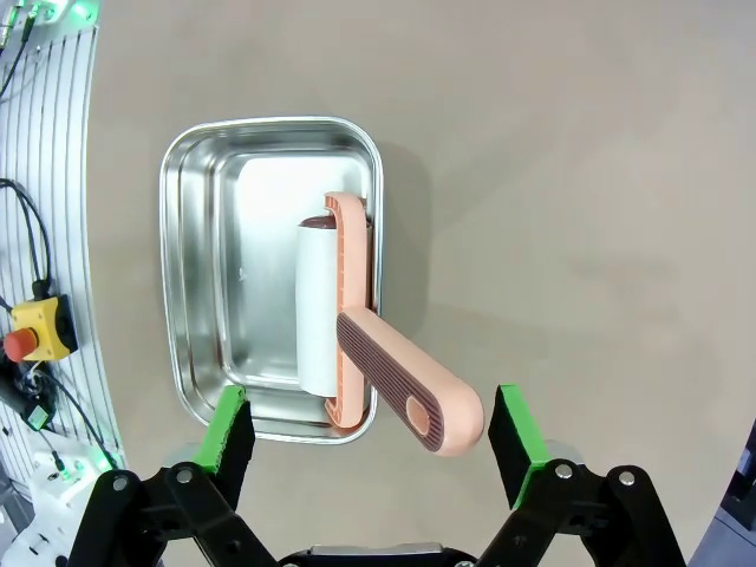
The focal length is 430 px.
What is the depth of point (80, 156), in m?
0.426
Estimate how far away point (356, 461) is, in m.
0.310
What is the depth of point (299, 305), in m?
0.242
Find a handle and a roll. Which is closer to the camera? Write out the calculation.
Handle: at (440, 408), depth: about 13.0 cm
Roll: at (315, 289), depth: about 23.3 cm
Compare the depths: 13.0 < 23.3
Closer to the camera: handle
